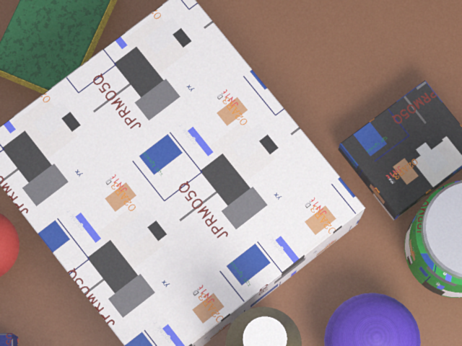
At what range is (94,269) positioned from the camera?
115.8 centimetres

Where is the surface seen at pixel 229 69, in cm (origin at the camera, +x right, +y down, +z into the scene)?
(-0.1, -8.0, 118.7)

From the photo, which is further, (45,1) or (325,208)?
(45,1)

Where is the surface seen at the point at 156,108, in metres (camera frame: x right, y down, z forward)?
(-0.058, -0.050, 1.182)

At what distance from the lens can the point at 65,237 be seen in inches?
45.77

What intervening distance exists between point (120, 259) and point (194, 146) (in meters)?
0.103

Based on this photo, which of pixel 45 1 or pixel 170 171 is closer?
pixel 170 171

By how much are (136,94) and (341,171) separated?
18.7cm

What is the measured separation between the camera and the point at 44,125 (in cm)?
117.9

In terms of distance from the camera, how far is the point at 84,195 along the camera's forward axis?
116.9 centimetres

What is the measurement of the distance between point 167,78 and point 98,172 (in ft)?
0.297

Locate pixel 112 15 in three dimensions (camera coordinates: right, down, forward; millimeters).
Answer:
(-99, -131, 1280)

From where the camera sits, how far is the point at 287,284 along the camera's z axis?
1.236m

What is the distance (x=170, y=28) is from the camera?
47.00 inches

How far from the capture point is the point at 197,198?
1168mm

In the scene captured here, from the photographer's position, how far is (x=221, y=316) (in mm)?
1151

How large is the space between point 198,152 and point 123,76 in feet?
0.275

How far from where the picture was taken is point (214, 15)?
1.279m

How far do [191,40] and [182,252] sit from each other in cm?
16.6

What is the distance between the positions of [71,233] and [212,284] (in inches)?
4.47
